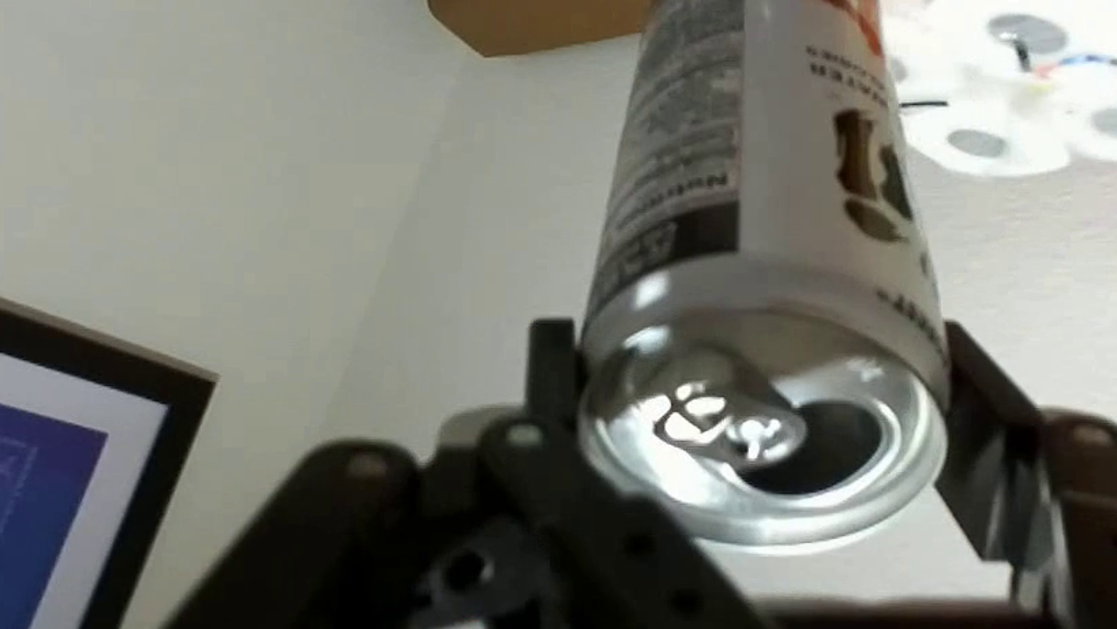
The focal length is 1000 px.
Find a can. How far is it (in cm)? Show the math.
Pixel: (753, 113)
Endpoints: (603, 231), (919, 226)
Size in the image = sqrt((919 - 603)^2 + (231 - 226)^2) = 316 px
True size ≈ 5.2 cm
Distance from the camera = focal length * true size / size in the image = 1000 * 5.2 / 316 = 16.5 cm
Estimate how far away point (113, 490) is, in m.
1.15
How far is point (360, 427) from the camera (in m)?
1.32
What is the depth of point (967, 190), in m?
0.85
